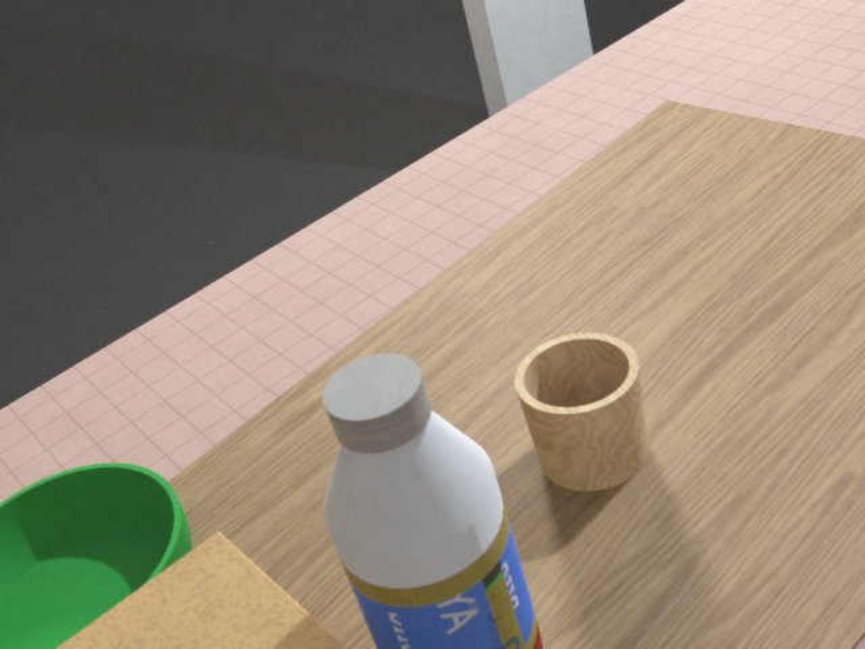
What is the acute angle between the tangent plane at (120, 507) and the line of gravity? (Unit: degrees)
20 deg.
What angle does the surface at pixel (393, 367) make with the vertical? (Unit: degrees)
90 deg.
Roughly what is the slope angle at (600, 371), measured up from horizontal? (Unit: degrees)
87 deg.
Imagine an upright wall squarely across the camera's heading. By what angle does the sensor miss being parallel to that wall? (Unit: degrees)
35 deg.
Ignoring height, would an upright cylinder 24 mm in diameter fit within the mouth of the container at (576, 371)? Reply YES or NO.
YES.
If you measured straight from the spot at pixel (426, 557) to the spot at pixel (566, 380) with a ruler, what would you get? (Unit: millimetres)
177 mm.
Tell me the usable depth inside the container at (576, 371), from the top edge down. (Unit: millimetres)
42 mm.
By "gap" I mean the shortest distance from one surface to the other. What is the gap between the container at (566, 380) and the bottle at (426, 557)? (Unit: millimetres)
69 mm.
